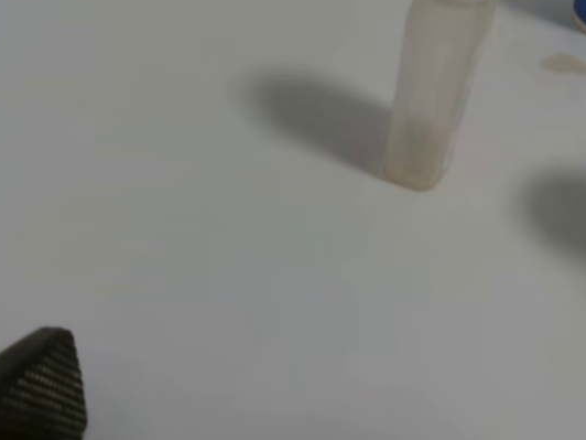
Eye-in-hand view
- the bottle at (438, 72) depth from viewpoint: 37.2 centimeters
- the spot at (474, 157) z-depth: 46.3 centimeters
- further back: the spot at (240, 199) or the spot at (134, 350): the spot at (240, 199)
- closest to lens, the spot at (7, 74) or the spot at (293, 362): the spot at (293, 362)
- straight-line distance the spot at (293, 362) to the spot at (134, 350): 8.5 centimeters
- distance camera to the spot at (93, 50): 51.9 centimeters
